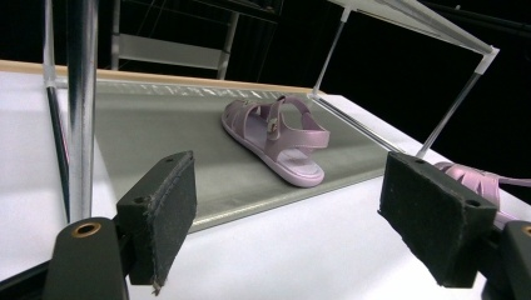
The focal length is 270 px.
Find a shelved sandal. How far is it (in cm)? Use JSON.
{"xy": [282, 145], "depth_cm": 28.6}
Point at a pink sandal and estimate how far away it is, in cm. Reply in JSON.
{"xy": [481, 181], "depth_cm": 30.4}
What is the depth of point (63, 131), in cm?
25.7
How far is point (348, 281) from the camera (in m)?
0.214
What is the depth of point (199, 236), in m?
0.208
